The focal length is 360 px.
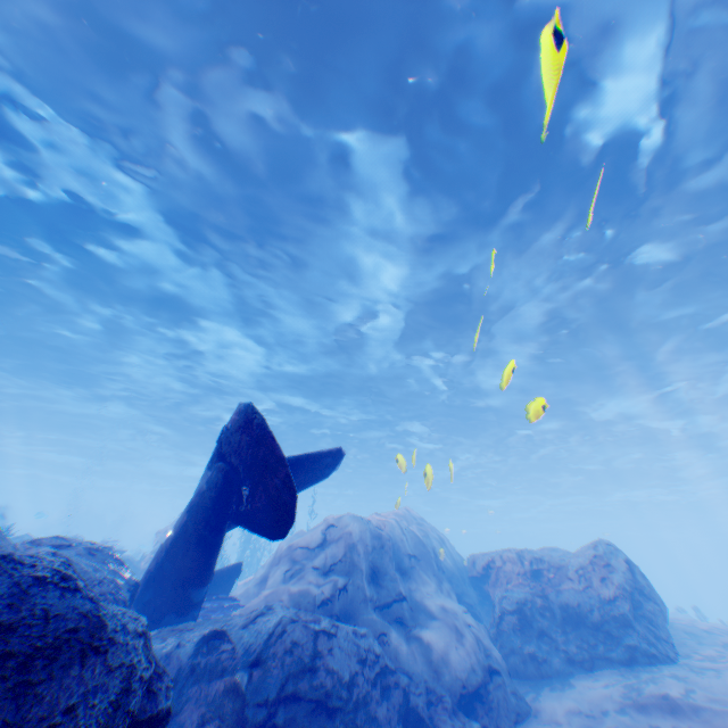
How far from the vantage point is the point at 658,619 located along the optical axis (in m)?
10.1

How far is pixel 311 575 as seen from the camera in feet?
29.1

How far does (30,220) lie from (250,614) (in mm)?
15280

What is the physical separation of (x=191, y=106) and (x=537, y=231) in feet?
36.5

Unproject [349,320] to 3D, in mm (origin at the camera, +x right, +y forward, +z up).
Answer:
(-665, 17031, 2049)

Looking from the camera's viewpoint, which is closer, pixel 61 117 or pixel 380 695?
pixel 380 695

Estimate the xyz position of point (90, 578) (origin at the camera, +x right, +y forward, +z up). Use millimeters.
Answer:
(-3993, 5312, -3129)

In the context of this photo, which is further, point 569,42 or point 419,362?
point 419,362

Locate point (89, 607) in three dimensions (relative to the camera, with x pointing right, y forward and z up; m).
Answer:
(-2.08, 2.75, -1.84)

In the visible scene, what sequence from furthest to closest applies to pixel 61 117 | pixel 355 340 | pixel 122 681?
pixel 355 340 > pixel 61 117 > pixel 122 681

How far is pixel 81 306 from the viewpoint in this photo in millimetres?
17031

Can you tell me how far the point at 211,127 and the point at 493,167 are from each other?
26.5 ft

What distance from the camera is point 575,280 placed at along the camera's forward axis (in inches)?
563

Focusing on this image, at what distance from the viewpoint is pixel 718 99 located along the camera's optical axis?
29.5 ft

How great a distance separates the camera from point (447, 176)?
36.0ft

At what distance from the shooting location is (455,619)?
347 inches

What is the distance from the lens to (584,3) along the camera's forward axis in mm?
7660

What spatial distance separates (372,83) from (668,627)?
1803cm

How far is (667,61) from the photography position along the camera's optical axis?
8.42 meters

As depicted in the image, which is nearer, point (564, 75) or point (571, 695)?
point (571, 695)

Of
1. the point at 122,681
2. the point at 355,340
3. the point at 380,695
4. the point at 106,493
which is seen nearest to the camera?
the point at 122,681

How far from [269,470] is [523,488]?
4419 centimetres

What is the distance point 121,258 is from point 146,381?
11226 millimetres
